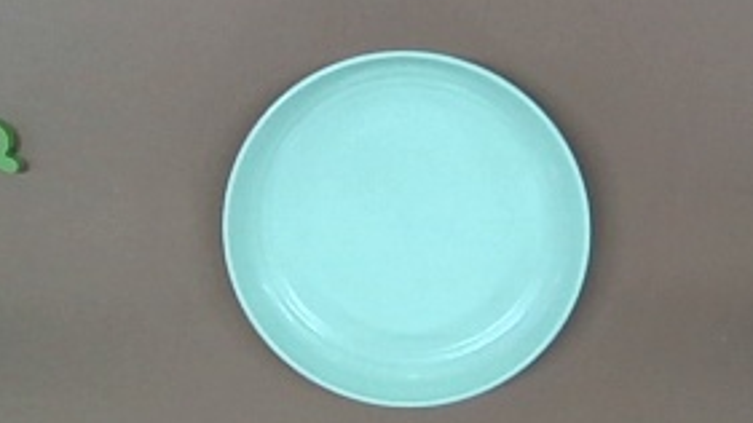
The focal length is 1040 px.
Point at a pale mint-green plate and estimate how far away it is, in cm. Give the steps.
Position in the image: (405, 202)
Edges: (279, 101), (535, 356)
Span in the image = √((535 − 279)² + (356 − 101)²) = 361 px
True span ≈ 19.8 cm
Depth = focal length × true span ÷ span in the image = 1040 × 19.8 ÷ 361 = 57.0 cm
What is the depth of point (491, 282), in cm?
58.4
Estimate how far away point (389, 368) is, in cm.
58.6
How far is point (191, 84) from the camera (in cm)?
57.7
